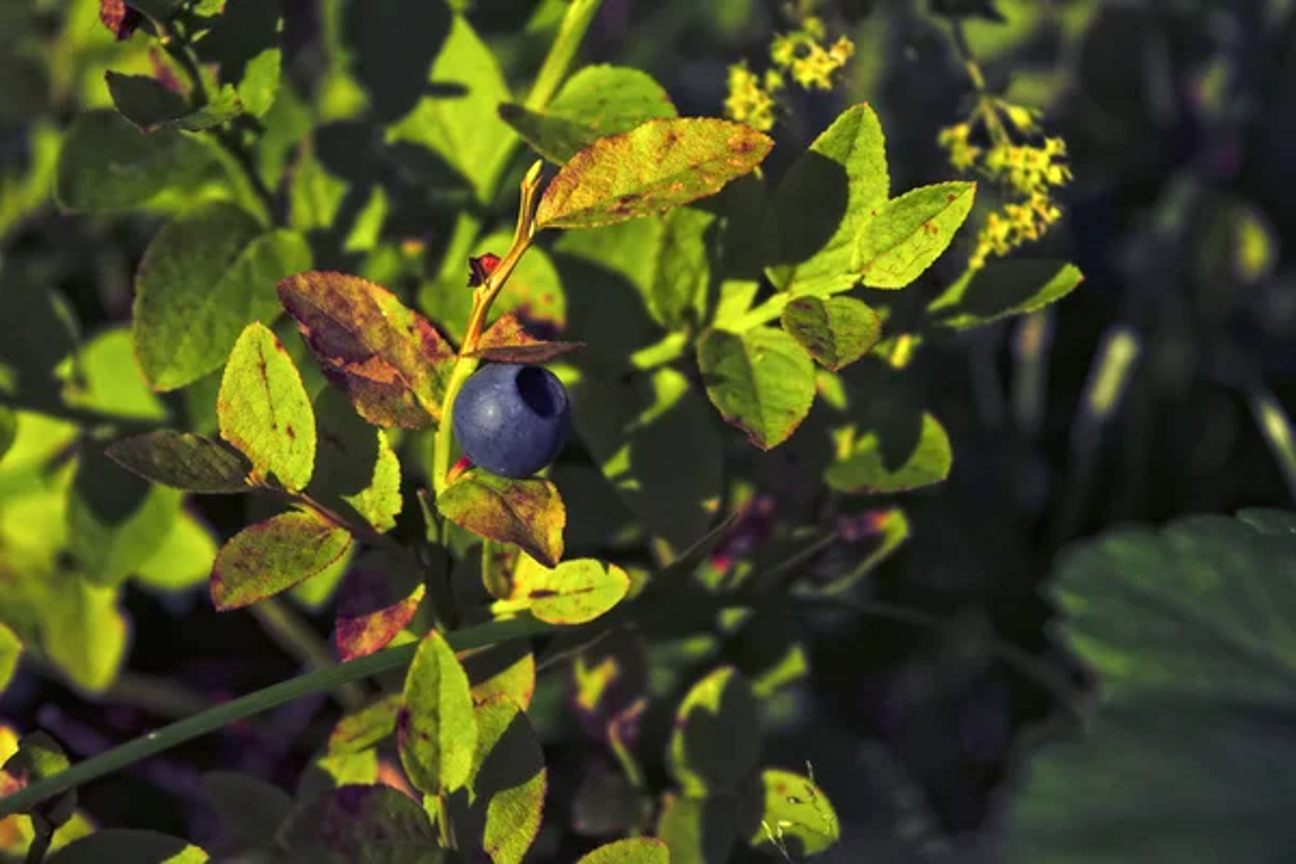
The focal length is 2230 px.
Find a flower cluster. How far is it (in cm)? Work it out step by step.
Position in the image: (1011, 173)
Opposite edges: (994, 98), (1024, 243)
Apparent span = √((1024 − 994)² + (243 − 98)²) = 148 px
Actual span ≈ 1.2 cm
Depth = focal length × actual span / apparent span = 2230 × 1.2 / 148 = 18.1 cm
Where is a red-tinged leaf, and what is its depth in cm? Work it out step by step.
Position in the image: (649, 171)
Opposite edges: (536, 210), (772, 139)
Apparent span = √((772 − 536)² + (210 − 139)²) = 246 px
Actual span ≈ 1.7 cm
Depth = focal length × actual span / apparent span = 2230 × 1.7 / 246 = 15.4 cm
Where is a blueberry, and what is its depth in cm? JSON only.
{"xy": [513, 420], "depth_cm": 15.1}
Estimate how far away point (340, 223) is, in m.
0.198
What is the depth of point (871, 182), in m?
0.166
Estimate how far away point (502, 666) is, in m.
0.169
